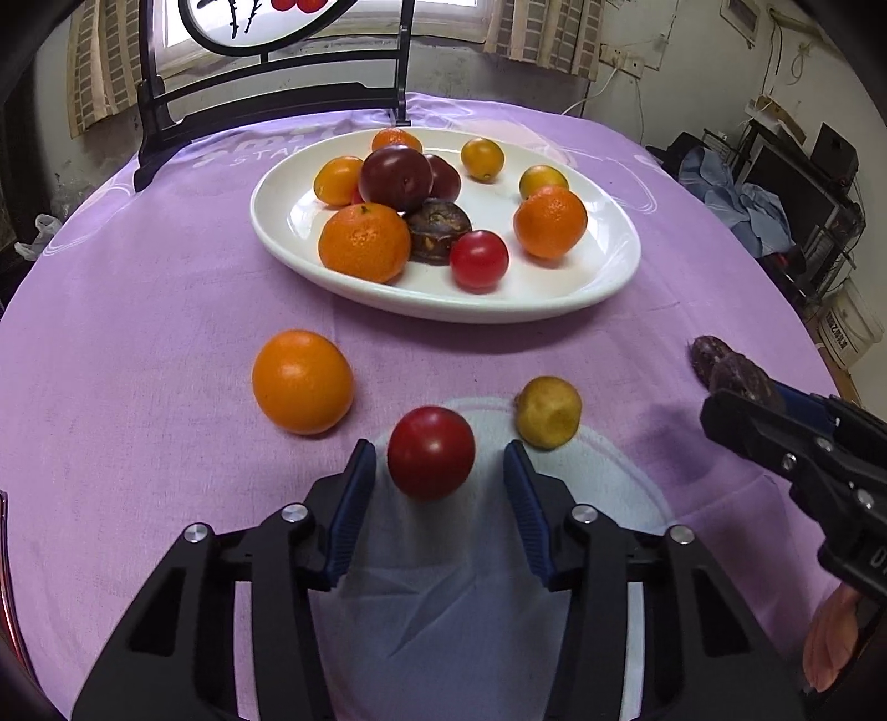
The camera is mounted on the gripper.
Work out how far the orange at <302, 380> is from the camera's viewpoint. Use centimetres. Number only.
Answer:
10.6
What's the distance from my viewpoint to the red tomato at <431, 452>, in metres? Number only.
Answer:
0.102
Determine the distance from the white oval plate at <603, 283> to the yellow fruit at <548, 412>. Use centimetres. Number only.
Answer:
7.6
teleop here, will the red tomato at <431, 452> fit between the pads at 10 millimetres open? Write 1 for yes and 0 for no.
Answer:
0
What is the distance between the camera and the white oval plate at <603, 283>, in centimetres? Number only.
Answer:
14.8
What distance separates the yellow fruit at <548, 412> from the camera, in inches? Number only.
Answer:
4.7
